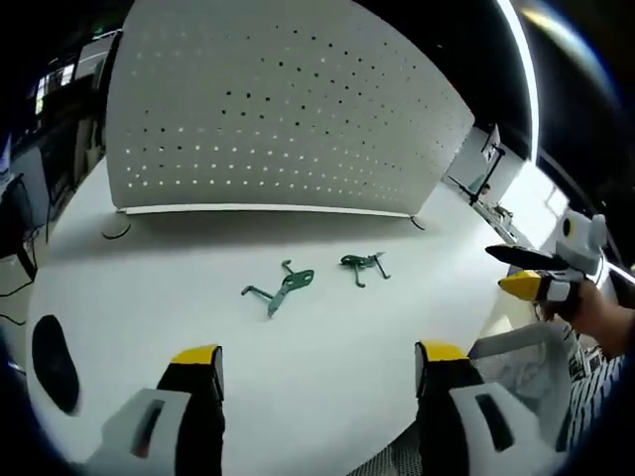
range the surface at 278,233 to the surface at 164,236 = 0.170 metres.
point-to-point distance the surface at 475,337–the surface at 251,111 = 0.529 metres.
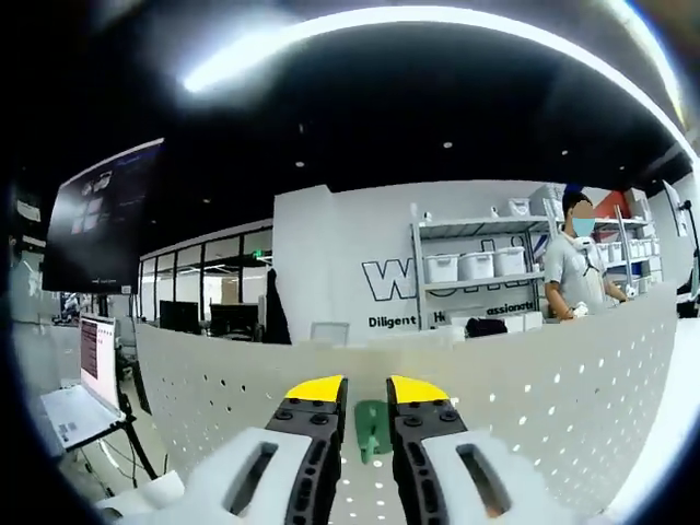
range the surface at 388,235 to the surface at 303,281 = 1.150 metres.
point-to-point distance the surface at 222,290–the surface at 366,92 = 3.817 metres.
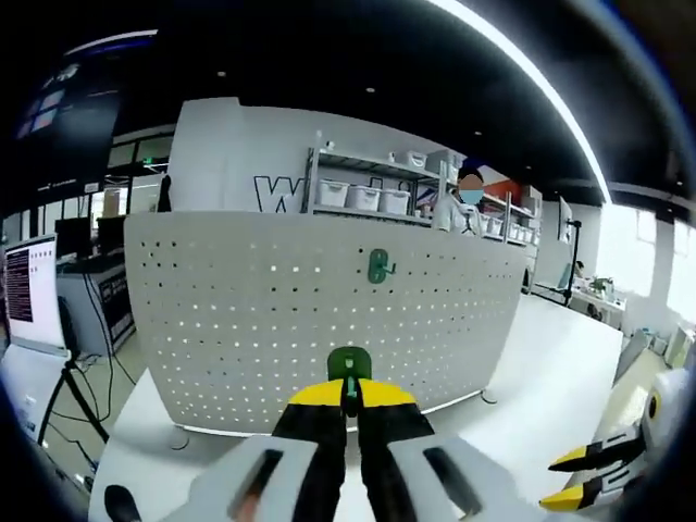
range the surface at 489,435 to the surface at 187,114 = 3.454 metres.
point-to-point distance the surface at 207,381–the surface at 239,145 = 2.732 metres.
